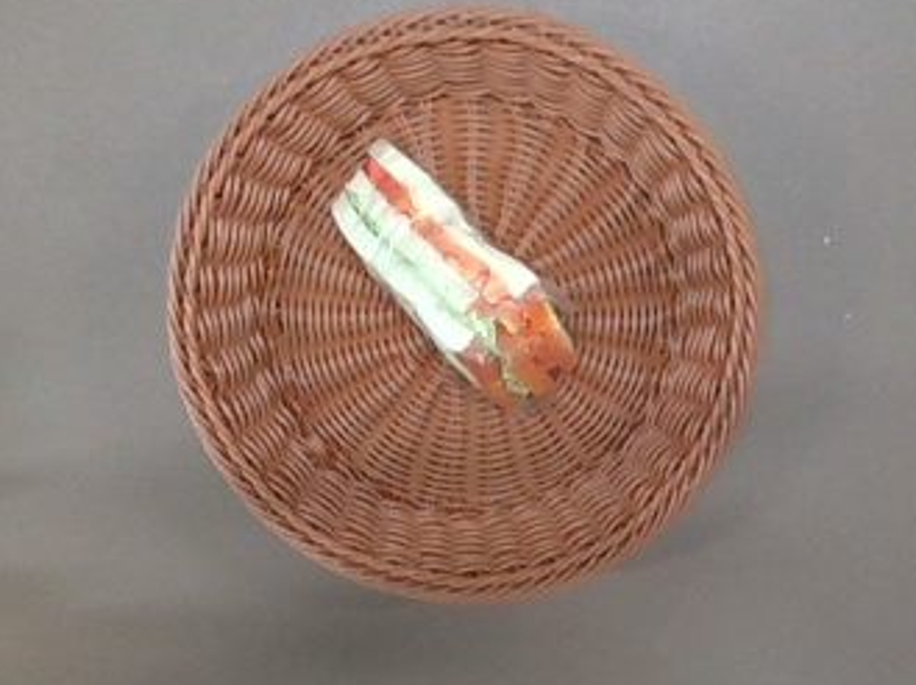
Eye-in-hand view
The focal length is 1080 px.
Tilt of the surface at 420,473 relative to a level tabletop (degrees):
6
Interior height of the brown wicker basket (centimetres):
4.4
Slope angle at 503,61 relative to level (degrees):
62
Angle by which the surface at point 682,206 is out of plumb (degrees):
30
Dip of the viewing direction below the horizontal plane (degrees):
83
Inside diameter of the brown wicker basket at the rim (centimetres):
27.4
